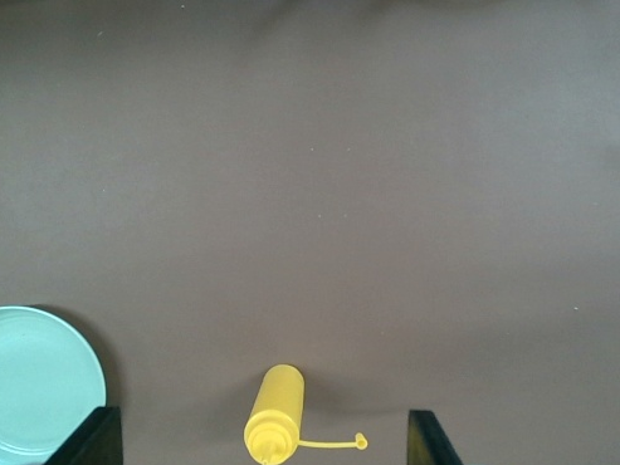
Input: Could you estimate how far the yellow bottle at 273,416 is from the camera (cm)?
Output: roughly 41.6 cm
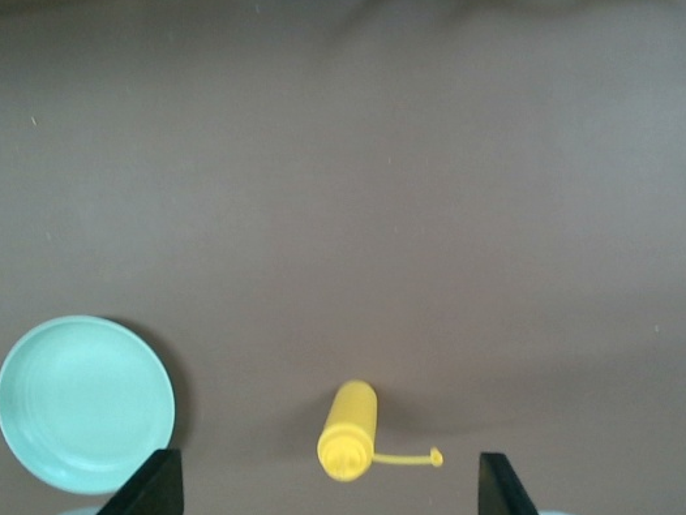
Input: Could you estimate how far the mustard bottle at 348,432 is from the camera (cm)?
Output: roughly 42.0 cm
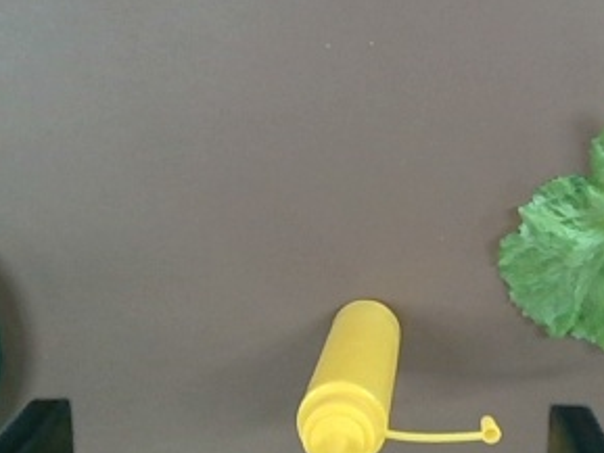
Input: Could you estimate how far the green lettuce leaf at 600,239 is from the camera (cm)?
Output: roughly 51.1 cm
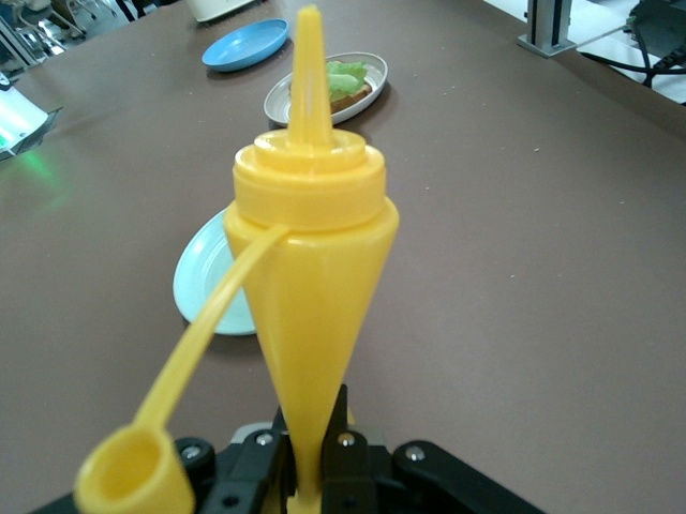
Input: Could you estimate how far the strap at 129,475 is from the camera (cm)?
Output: roughly 7.5 cm
